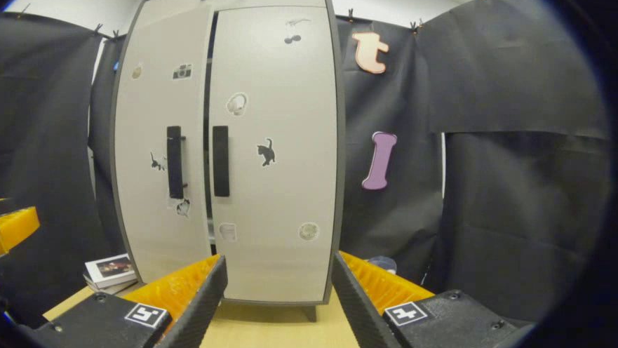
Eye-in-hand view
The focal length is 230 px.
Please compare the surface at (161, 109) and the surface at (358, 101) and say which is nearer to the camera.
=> surface at (161, 109)
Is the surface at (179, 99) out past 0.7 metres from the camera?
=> Nope.
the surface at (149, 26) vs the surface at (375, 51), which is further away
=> surface at (375, 51)
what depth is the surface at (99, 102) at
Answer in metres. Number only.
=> 0.844
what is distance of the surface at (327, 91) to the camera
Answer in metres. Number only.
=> 0.414
